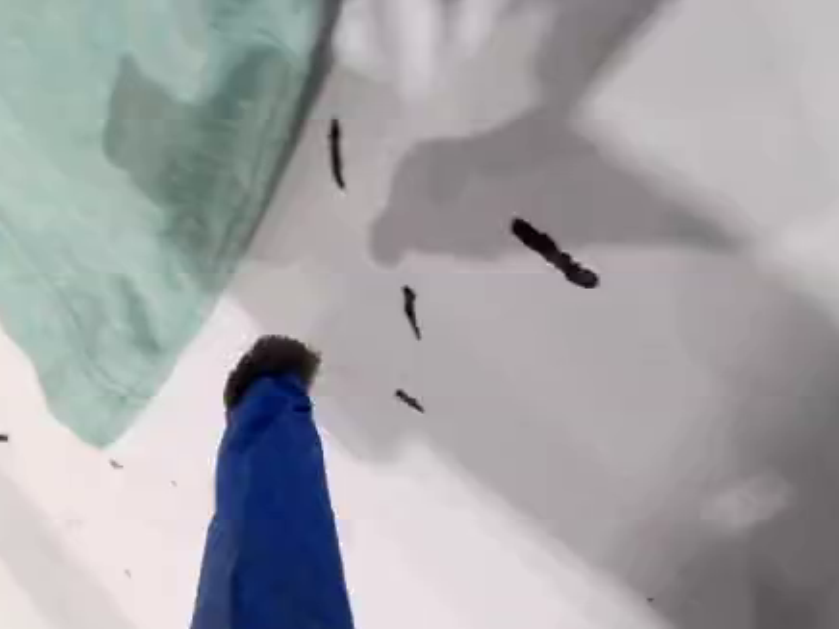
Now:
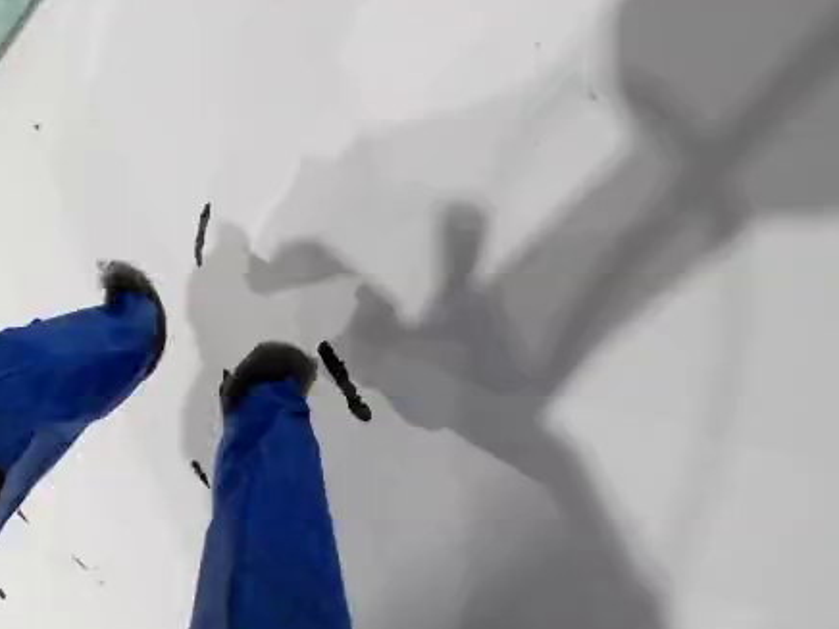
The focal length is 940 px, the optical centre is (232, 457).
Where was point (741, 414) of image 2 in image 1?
out of view
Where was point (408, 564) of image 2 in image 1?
[687, 411]
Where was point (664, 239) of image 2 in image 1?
out of view
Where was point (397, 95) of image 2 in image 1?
out of view
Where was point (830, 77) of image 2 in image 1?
out of view
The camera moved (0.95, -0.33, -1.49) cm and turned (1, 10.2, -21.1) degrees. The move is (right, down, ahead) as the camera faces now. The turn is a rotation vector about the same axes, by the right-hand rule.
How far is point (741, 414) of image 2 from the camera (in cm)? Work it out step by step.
Match in image 1: out of view, so can't triangulate
Depth ≈ 13.7 cm
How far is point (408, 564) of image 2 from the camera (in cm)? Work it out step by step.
Match in image 1: (687, 411)
Lens distortion: small
With the camera's turn undone = (687, 411) rotated by (-1, -10.2, 21.1) degrees = (483, 556)
Parallax in x = 483 − 408 = 75 px
Pixels from centre = 483 − 232 = 251 px
Depth = (focal length × move right − pixels from centre × move ahead) / parallax = (940 × 0.95 − 251 × (-1.49)) / 75 = (893 − (-373.99)) / 75 = 1266.99 / 75 = 16.9 cm
